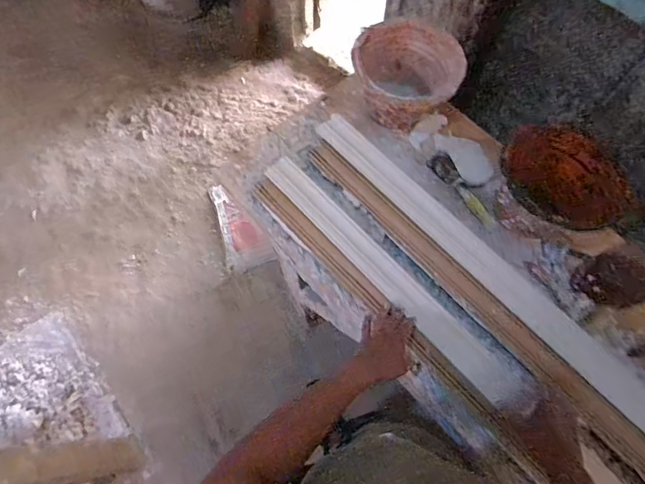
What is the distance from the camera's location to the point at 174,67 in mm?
2386

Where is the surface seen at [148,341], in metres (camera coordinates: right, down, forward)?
(-0.707, 0.405, 1.616)

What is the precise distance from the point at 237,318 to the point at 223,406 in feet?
1.165

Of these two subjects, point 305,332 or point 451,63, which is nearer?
point 451,63

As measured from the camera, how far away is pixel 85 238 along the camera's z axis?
6.829 ft

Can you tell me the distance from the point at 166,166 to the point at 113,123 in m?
0.443

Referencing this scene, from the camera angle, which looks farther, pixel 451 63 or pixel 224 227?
pixel 224 227

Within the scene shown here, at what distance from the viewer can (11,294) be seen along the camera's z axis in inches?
67.67

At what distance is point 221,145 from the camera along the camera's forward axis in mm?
2021

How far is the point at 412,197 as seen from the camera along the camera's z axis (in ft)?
2.877

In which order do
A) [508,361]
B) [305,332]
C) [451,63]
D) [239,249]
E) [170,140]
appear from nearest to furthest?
[508,361], [451,63], [305,332], [239,249], [170,140]

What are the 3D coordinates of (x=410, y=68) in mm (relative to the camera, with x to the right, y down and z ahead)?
(224, -443, 1017)

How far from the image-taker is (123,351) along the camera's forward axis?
1.599 meters

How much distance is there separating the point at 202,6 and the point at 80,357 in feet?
6.238

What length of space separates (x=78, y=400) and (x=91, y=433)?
0.138 metres

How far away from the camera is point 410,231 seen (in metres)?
0.867

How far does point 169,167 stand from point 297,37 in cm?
98.1

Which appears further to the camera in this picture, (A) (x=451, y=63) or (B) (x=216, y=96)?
(B) (x=216, y=96)

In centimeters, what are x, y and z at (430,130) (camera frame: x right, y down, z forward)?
(27.9, -28.8, 102.4)

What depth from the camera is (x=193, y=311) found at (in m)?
1.693

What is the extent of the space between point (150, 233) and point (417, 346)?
146.6 cm

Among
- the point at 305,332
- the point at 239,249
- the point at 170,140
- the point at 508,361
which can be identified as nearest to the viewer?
the point at 508,361

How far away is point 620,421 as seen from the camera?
759 millimetres
